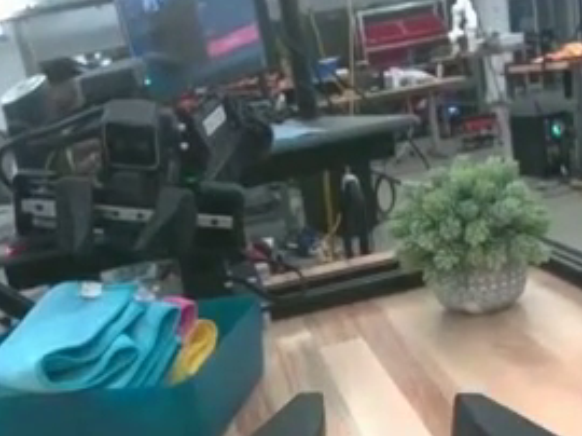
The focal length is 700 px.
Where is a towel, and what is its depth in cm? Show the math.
Location: (95, 339)
Opposite edges: (7, 337), (177, 337)
Apparent size = 177 − 7 = 170 px
Actual size ≈ 12.1 cm
Distance from the camera = focal length × actual size / apparent size = 700 × 12.1 / 170 = 49.8 cm
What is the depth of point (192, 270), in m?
0.72
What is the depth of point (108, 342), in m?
0.51
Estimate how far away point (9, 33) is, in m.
4.55
